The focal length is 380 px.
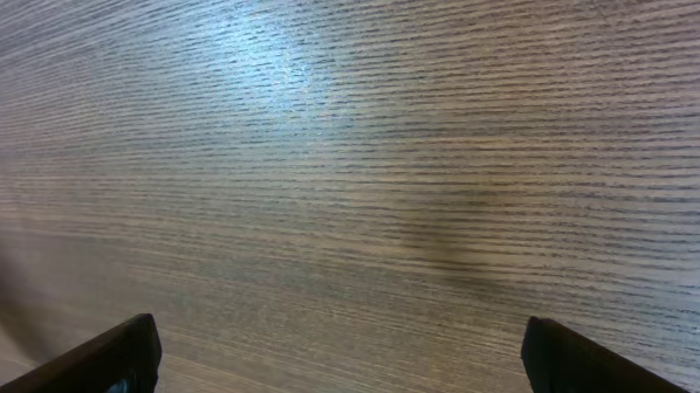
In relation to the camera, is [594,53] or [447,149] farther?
[447,149]

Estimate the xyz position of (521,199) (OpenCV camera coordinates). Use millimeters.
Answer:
(55, 1, 120)

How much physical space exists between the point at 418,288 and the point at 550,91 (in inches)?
3.24

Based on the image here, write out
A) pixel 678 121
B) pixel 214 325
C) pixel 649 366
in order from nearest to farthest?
1. pixel 678 121
2. pixel 649 366
3. pixel 214 325

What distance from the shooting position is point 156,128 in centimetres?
17.7

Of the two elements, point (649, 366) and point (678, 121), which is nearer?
point (678, 121)

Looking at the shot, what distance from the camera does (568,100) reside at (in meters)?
0.106

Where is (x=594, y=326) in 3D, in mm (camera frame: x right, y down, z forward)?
(80, 43, 124)

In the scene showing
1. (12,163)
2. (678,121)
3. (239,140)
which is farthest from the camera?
(12,163)

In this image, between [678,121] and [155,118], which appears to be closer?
[678,121]

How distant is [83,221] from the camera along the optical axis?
0.229 meters

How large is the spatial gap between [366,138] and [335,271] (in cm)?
6.0

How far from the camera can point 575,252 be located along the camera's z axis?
0.389 feet

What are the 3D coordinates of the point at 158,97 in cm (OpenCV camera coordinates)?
(-8.6, -4.5, 17.0)

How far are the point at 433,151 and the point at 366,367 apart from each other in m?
0.105

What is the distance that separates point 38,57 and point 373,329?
0.219 metres

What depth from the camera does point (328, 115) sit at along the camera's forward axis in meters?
0.138

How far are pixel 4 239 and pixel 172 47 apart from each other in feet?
0.798

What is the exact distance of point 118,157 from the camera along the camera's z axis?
0.642ft

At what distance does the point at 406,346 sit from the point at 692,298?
0.316 ft

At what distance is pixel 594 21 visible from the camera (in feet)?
0.321

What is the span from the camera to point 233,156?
0.536 ft

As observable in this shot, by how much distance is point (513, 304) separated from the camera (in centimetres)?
13.3
